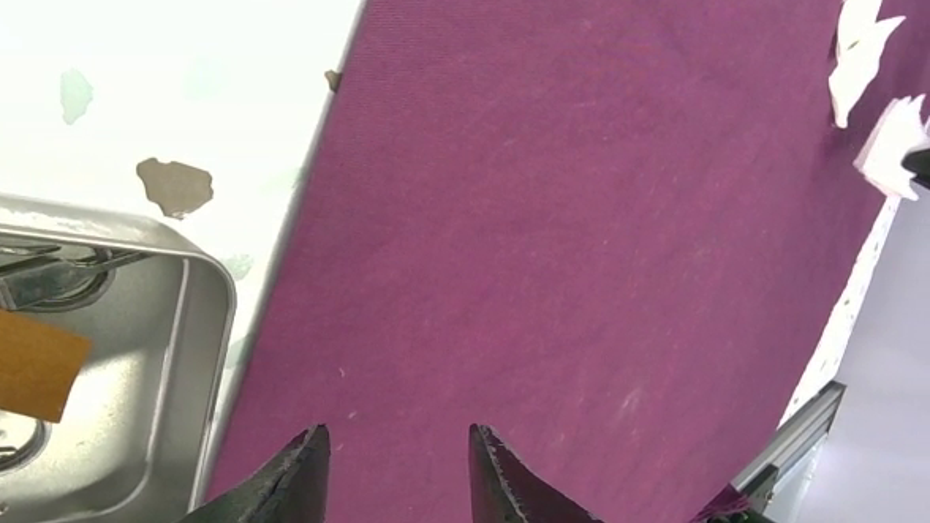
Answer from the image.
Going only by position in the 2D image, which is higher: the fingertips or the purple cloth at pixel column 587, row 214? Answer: the purple cloth at pixel column 587, row 214
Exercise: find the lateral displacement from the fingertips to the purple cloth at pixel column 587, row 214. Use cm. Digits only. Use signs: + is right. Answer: 7.7
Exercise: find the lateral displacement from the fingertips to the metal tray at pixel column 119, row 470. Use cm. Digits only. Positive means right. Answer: -8.1
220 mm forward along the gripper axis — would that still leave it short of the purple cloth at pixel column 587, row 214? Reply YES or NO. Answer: NO
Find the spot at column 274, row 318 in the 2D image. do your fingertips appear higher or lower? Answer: lower
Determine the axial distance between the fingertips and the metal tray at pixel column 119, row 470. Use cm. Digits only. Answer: 0.6
